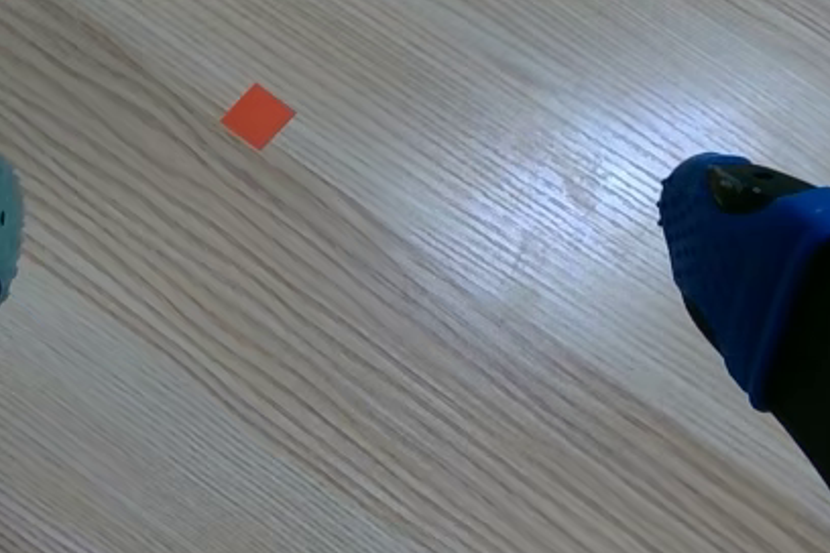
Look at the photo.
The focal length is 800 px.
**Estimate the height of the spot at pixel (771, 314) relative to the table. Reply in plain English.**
Relative to the table, the height of the spot at pixel (771, 314) is 19.7 centimeters.

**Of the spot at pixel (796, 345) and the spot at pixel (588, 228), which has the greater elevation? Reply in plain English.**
The one that's higher is the spot at pixel (796, 345).

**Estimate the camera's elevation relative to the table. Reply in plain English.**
The lens's height over the table is 28.2 centimeters.

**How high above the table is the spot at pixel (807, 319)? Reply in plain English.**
Measured up from the table, the spot at pixel (807, 319) is at 20.1 centimeters.

